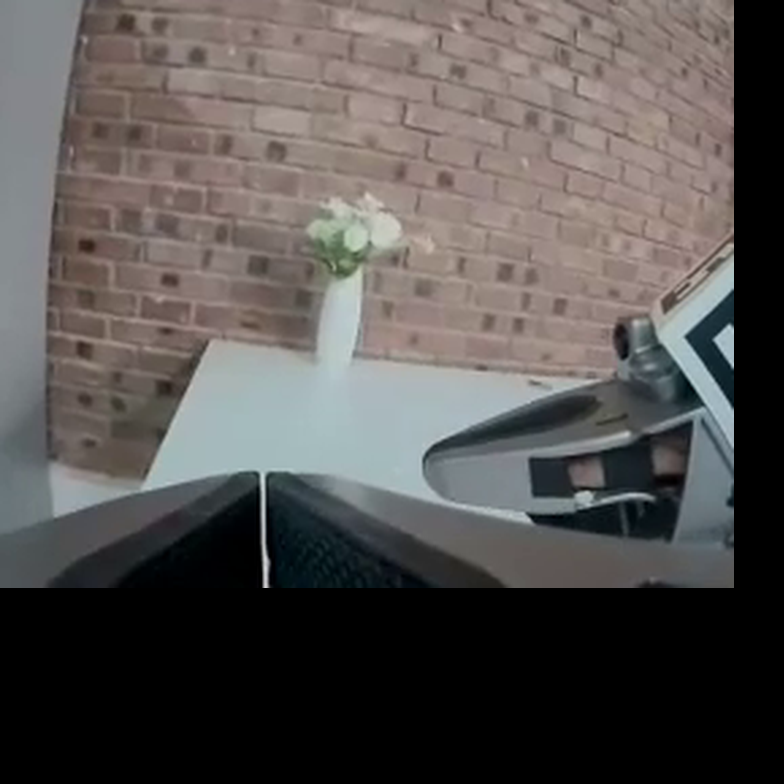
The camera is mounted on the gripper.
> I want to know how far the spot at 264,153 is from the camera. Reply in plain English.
77.8 cm, roughly.
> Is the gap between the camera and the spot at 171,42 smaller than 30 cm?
no
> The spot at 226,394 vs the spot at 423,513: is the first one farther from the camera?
yes
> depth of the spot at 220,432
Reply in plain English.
Depth: 49.5 cm.
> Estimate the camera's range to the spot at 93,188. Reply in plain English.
I'd estimate 69.5 cm.
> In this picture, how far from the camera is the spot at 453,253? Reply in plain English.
93.0 cm.
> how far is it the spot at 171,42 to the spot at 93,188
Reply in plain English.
Roughly 35.0 cm in a straight line.
